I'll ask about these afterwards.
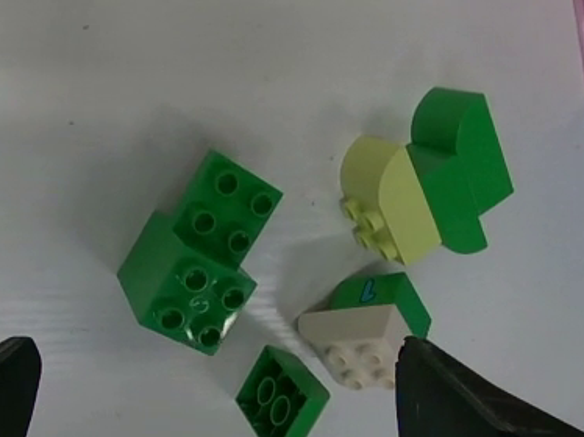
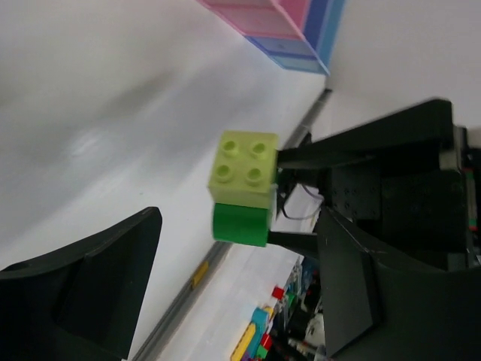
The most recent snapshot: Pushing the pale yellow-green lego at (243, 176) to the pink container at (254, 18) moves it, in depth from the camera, farther
